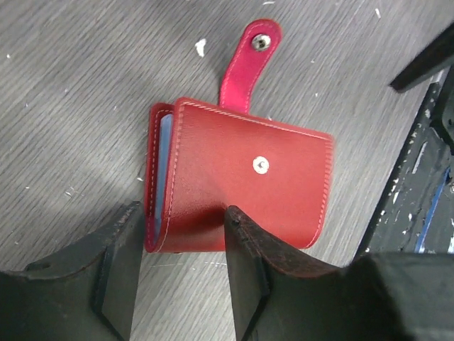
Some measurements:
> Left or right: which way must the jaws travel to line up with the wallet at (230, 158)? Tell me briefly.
Hmm, right.
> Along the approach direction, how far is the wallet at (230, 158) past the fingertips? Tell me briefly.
Still 2.4 cm.
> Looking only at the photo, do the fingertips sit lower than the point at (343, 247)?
No.
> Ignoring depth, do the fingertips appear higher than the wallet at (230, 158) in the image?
No.
